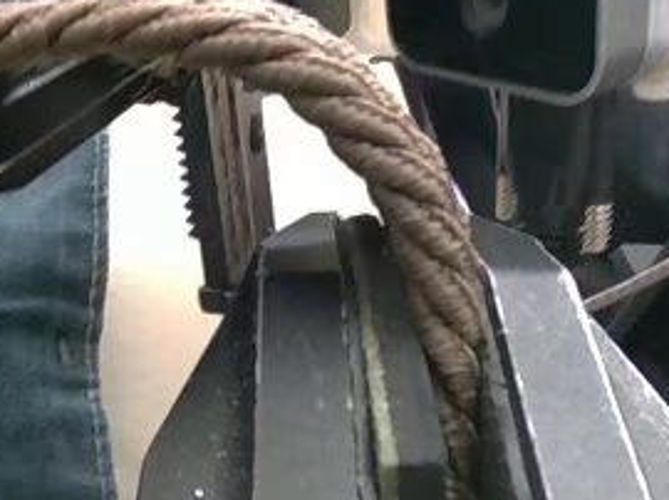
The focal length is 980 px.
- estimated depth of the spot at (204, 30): 74mm
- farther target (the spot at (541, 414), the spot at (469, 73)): the spot at (469, 73)
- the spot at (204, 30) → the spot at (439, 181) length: 21mm
